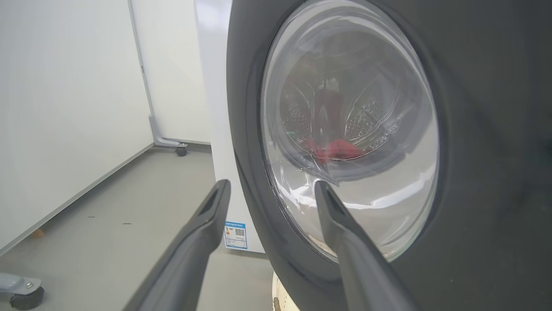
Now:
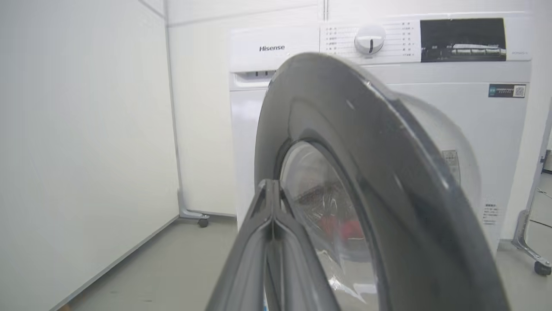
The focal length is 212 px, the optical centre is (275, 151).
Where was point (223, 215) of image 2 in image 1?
[201, 144]
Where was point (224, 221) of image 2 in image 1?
[203, 150]
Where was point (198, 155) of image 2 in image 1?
[167, 77]
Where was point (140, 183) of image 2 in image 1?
[103, 107]
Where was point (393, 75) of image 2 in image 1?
out of view
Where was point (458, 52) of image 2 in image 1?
out of view
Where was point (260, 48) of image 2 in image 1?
out of view
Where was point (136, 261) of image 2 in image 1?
[111, 187]
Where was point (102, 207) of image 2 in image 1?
[61, 131]
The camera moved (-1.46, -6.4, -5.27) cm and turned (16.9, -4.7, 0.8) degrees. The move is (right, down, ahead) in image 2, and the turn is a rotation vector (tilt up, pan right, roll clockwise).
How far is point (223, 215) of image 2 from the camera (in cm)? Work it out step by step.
Match in image 1: (201, 144)
Lens distortion: small
Without the rotation = (201, 144) rotated by (-16.9, 4.7, -0.8) degrees = (218, 208)
Disparity in y = 208 - 215 = -7 px, too small to triangulate
Estimated depth ≈ 130.6 cm
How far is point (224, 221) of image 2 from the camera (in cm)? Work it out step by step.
Match in image 1: (203, 150)
Lens distortion: small
Without the rotation = (203, 150) rotated by (-16.9, 4.7, -0.8) degrees = (220, 215)
Disparity in y = 215 - 221 = -6 px, too small to triangulate
Estimated depth ≈ 128.6 cm
